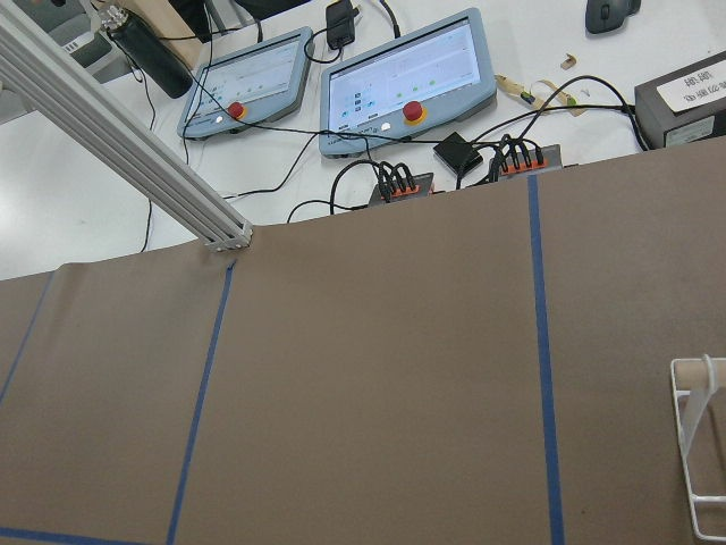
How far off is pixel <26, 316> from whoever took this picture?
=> 871 millimetres
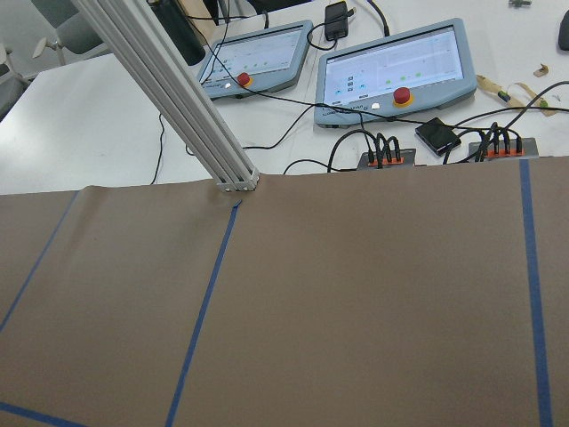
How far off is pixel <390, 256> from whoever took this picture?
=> 506 millimetres
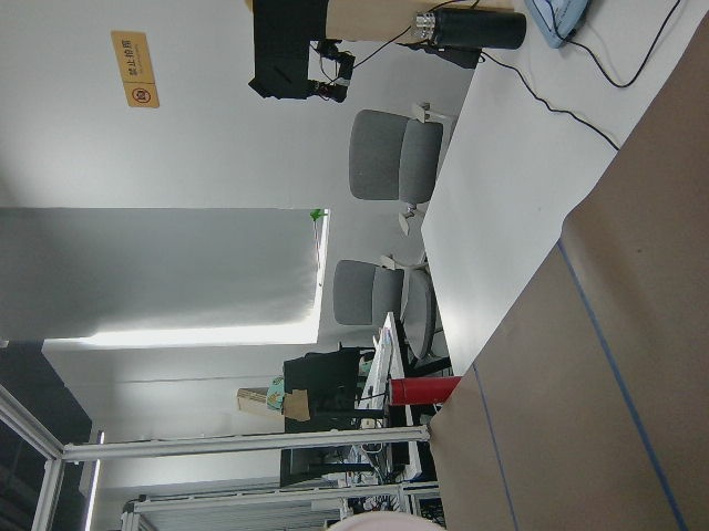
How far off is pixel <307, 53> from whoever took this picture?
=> 1119 millimetres
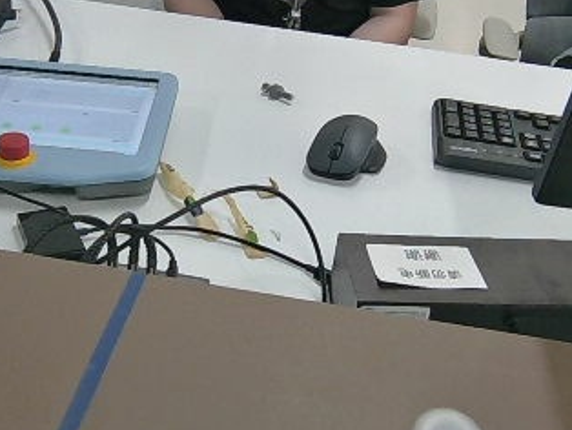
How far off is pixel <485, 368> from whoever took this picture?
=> 486 millimetres
